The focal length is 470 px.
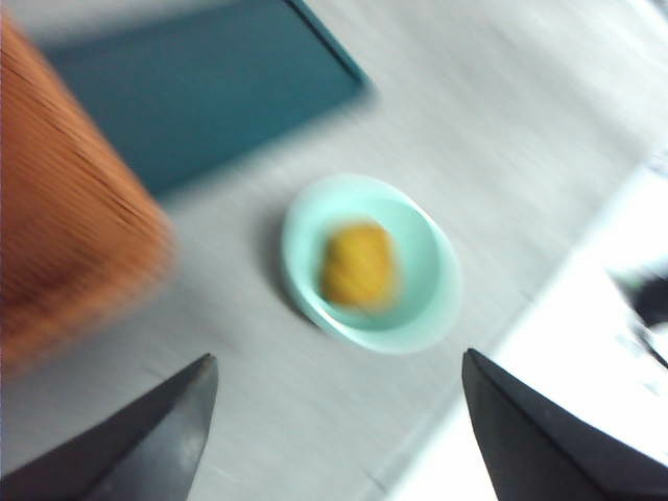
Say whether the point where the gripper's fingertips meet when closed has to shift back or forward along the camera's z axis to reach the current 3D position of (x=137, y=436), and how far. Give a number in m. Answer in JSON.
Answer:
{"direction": "back", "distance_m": 0.040}

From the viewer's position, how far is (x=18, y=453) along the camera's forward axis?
9.86 inches

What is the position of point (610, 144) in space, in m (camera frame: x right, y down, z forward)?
(0.330, -0.132, 0.588)

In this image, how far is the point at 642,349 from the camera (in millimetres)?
462

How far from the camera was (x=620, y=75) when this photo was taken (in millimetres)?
669

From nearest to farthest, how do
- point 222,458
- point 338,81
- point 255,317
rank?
1. point 222,458
2. point 255,317
3. point 338,81

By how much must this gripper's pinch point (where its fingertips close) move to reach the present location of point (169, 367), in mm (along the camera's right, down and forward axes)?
(-108, 43, 173)

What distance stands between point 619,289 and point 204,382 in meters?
0.489

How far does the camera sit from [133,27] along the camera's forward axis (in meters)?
0.387

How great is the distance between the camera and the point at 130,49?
37.7 centimetres

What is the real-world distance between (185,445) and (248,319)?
0.229 m

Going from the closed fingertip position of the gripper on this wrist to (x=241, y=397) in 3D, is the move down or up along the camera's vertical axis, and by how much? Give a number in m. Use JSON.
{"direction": "down", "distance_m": 0.064}

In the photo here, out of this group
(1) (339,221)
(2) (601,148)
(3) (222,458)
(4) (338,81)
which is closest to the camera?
(3) (222,458)

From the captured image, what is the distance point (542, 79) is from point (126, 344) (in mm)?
551

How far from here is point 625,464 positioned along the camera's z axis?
7.2 centimetres

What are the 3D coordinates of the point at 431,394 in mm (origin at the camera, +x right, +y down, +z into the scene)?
(68, 108, 359)

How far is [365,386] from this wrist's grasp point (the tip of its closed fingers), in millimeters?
229

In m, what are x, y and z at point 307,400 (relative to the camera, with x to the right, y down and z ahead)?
(-0.024, 0.101, 0.321)

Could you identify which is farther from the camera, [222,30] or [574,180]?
[574,180]

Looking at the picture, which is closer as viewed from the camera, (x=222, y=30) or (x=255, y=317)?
(x=255, y=317)

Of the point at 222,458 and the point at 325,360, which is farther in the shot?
the point at 325,360

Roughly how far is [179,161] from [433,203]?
8.80 inches

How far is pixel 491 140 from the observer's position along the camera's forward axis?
19.89 inches

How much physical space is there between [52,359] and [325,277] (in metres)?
0.174

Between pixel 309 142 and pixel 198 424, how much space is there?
33.0 cm

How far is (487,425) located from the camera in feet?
0.342

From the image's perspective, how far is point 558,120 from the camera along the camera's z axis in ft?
1.860
